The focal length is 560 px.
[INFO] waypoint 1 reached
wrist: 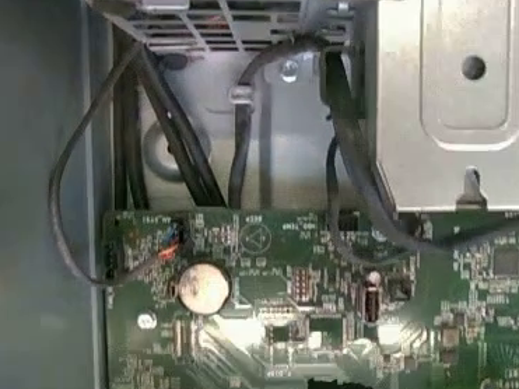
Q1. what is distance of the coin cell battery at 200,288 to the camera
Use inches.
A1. 8.7

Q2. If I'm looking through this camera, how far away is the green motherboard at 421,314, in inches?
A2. 8.8

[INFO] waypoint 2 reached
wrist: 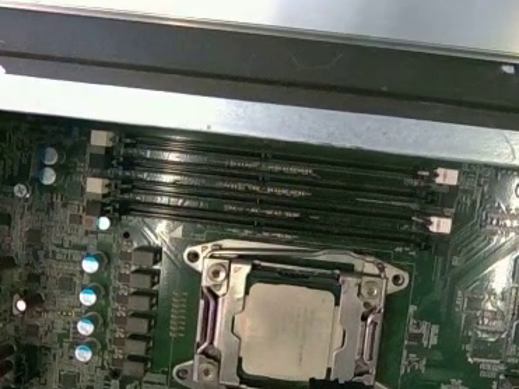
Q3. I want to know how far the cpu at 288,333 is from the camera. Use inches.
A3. 9.9

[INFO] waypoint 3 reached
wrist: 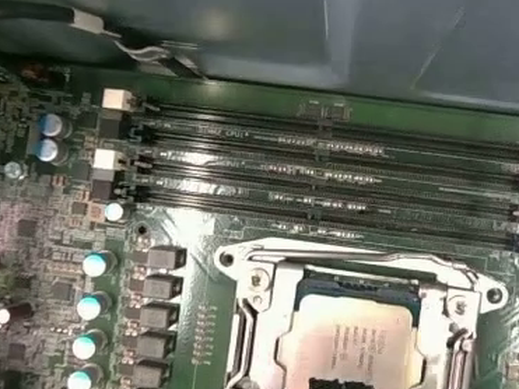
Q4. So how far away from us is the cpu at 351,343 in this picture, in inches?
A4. 7.4

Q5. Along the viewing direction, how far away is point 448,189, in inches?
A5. 7.5

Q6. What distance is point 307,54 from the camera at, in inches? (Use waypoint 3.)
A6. 6.6

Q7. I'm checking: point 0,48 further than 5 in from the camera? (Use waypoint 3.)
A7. Yes

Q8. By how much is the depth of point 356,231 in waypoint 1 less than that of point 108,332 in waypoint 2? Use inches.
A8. 2.0

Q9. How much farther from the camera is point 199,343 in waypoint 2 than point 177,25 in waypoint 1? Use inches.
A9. 3.3

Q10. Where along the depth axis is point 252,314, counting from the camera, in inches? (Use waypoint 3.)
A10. 7.7

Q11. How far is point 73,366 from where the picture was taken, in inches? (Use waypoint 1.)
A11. 8.0

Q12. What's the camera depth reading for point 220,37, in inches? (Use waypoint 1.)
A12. 7.7

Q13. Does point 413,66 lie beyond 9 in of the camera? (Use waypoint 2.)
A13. No

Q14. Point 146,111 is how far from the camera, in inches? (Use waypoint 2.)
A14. 4.1

